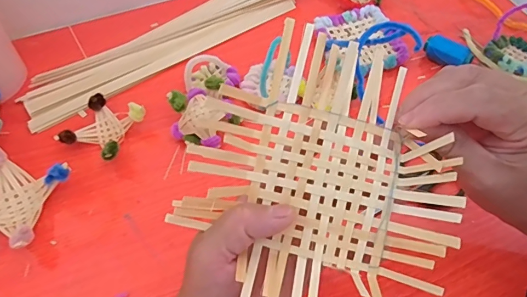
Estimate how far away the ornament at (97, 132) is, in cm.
42.4
